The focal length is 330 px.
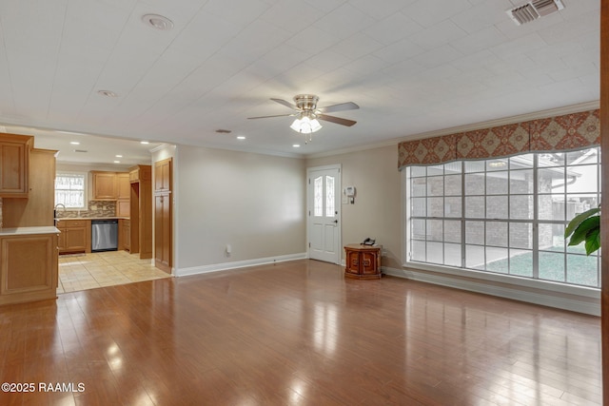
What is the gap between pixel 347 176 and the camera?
22.4 feet

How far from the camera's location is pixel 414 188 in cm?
582

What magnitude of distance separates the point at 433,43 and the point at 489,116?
2543 mm

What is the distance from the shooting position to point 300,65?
279 centimetres

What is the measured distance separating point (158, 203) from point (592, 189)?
693 centimetres

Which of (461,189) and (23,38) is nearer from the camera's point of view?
(23,38)

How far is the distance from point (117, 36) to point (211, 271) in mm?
4715

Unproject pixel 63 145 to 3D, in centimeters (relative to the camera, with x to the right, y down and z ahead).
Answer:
(-467, -112, 641)

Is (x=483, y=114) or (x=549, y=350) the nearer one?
(x=549, y=350)

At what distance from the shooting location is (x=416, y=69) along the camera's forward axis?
290 cm

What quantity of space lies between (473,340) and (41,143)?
7.52 m

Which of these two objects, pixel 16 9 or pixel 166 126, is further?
pixel 166 126

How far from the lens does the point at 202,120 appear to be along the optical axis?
15.0ft

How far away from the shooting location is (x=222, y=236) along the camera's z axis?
6496 millimetres

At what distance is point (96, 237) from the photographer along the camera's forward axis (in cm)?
873

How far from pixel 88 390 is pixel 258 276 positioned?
3703 mm

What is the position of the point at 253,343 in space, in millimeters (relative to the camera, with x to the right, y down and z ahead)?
(-480, 1326, 3117)

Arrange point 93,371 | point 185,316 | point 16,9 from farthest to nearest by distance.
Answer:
point 185,316
point 93,371
point 16,9

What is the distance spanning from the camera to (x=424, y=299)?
4.53 m

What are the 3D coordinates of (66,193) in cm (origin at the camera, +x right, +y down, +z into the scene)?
(-650, -26, 903)

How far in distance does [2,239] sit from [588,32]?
6.31 m

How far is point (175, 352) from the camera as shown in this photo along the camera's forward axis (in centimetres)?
293

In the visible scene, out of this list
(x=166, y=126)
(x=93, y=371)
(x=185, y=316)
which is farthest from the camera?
(x=166, y=126)
